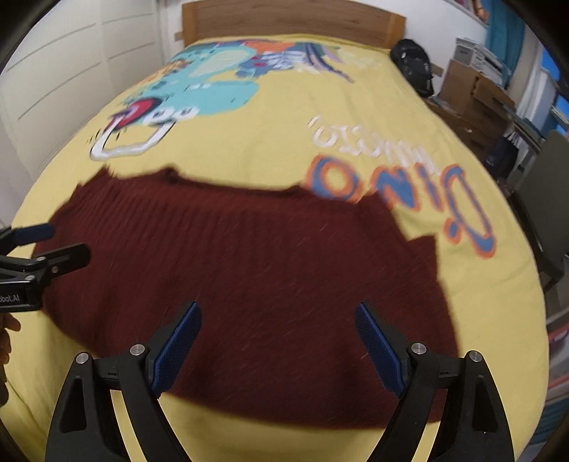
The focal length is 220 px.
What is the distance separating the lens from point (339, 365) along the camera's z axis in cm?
14.9

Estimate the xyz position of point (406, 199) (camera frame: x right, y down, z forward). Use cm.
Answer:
(17.8, -6.1, 27.1)

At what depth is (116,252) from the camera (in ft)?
0.648

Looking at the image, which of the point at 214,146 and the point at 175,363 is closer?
the point at 175,363

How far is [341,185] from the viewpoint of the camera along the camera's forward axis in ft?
0.905

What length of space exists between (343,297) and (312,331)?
0.136 ft

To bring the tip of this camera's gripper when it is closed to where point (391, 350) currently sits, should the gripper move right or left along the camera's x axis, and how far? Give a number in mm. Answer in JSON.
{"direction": "right", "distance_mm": 42}

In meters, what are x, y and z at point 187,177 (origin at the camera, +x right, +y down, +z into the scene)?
(-0.124, -0.087, 0.265)

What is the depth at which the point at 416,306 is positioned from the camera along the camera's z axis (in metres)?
0.167

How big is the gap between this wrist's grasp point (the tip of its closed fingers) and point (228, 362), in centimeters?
7.5

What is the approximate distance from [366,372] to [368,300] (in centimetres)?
6.4

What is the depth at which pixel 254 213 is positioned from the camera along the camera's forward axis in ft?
0.764

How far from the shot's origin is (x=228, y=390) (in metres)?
0.138

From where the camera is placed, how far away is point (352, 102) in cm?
49.0

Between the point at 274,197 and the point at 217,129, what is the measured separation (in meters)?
0.220

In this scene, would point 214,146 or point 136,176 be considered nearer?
point 136,176

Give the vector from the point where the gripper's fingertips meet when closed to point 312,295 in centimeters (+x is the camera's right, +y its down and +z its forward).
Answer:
(2.6, 0.9, 5.5)

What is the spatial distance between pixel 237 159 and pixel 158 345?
28.1 centimetres

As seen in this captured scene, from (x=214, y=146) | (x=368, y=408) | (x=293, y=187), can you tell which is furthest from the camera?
(x=214, y=146)

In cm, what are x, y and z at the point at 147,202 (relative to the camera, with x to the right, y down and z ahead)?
(-16.6, -5.1, 23.5)

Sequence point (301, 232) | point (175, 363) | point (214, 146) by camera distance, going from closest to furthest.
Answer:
point (175, 363) < point (301, 232) < point (214, 146)

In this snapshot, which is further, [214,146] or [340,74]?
[340,74]

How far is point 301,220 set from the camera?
0.229 m

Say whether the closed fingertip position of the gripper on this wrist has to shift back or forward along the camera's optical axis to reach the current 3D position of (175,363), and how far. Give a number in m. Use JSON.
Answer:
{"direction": "back", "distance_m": 0.054}

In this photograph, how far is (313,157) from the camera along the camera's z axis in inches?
12.17

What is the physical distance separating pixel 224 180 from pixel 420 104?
3.010 ft

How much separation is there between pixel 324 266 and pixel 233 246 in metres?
0.088
